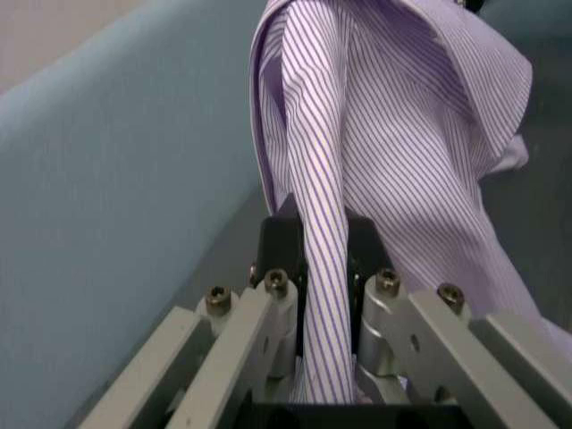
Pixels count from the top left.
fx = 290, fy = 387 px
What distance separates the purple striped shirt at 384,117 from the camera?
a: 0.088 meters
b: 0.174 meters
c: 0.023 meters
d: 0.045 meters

b: 0.174 meters

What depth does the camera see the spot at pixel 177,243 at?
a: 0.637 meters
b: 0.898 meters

a: 0.637 meters

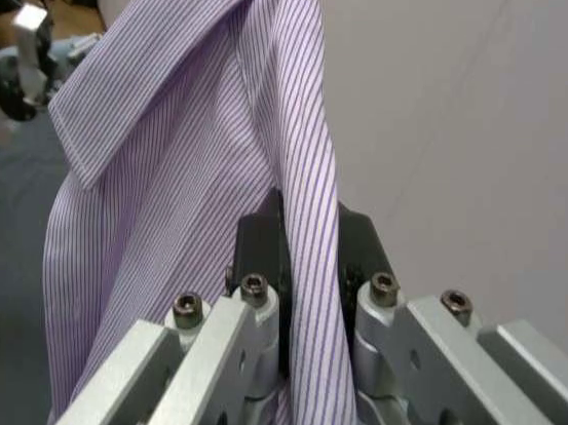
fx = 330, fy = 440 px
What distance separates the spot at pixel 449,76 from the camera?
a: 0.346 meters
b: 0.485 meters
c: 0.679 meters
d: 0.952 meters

c: 0.679 meters

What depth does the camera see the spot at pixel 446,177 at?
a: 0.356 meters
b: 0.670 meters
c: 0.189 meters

b: 0.670 meters

